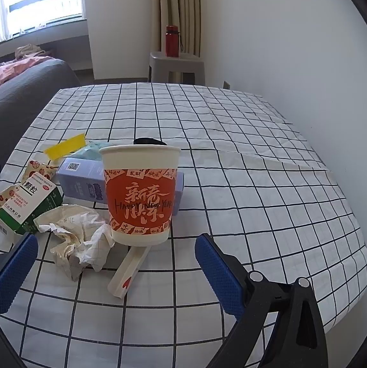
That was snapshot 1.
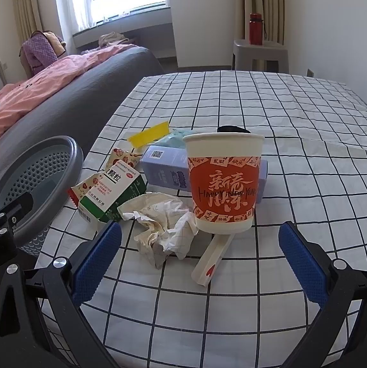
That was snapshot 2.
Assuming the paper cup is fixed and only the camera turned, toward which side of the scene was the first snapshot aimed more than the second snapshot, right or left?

right

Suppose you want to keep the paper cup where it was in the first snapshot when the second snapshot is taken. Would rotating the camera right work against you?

no

